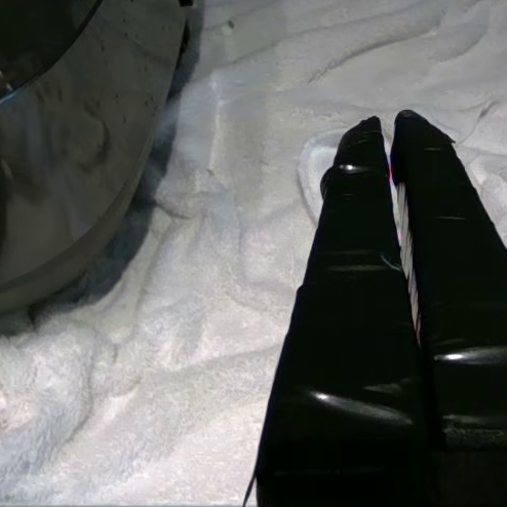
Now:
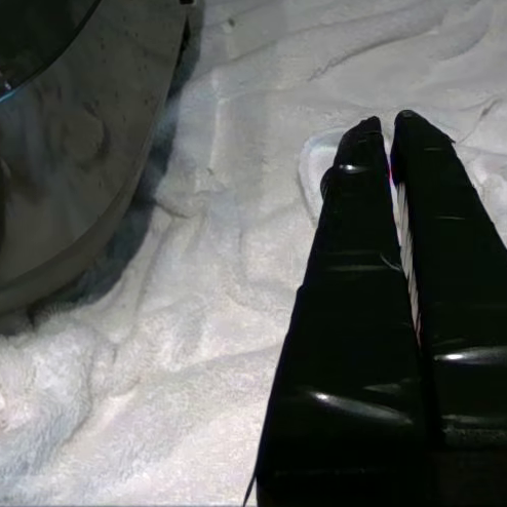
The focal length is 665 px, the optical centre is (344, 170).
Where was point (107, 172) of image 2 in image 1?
[107, 173]
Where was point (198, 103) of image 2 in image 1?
[198, 104]
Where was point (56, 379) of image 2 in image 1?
[57, 379]
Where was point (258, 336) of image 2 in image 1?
[257, 336]
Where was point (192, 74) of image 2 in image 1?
[191, 76]
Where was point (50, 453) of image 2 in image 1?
[51, 452]
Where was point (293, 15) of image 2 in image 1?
[292, 17]
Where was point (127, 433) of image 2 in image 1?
[128, 433]
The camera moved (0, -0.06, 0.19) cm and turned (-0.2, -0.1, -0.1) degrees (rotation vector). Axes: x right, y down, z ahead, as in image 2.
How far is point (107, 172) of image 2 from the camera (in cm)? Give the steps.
Same point in image 1: (107, 173)
Lens distortion: small
Corrected for the turn = (107, 173) rotated by (0.2, 0.1, 0.1) degrees = (108, 170)
Disparity in y = 170 - 172 = -2 px, too small to triangulate
Depth ≈ 30.0 cm
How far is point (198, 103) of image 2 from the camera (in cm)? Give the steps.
Same point in image 1: (198, 104)
Lens distortion: small
Corrected for the turn = (198, 104) rotated by (0.2, 0.1, 0.1) degrees = (199, 101)
Disparity in y = 101 - 103 = -2 px, too small to triangulate
Depth ≈ 44.6 cm
